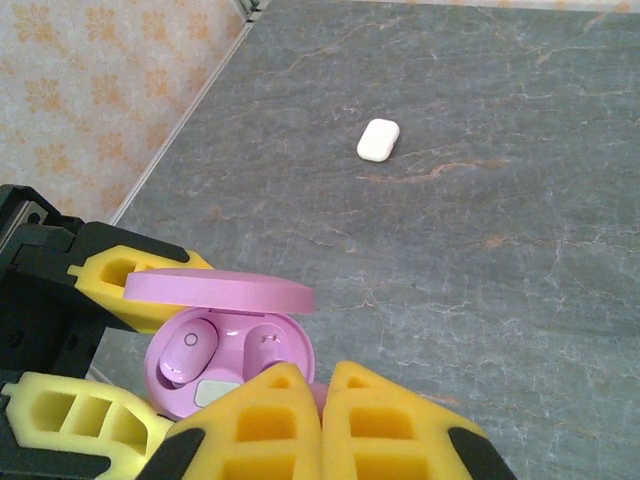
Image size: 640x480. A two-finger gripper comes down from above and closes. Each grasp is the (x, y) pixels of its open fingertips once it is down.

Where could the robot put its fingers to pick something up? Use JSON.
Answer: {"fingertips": [[358, 129], [401, 162]]}

